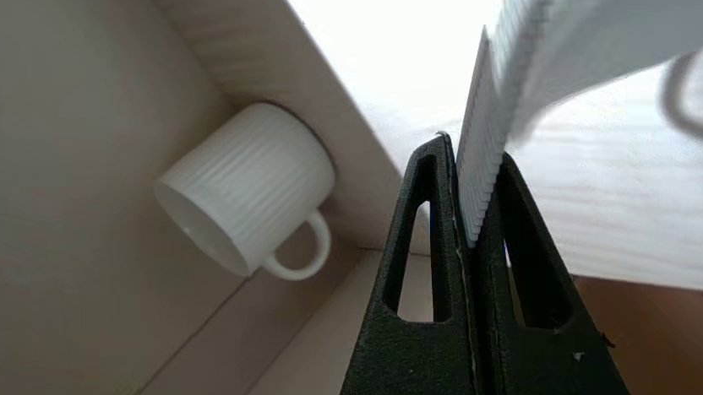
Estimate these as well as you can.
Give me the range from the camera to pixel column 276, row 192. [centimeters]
37.9 centimeters

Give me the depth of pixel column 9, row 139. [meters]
0.374 meters

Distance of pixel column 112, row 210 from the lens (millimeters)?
406 millimeters

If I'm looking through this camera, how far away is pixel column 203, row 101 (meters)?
0.440 meters

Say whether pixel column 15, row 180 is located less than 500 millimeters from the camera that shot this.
yes

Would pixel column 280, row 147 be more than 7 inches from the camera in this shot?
yes

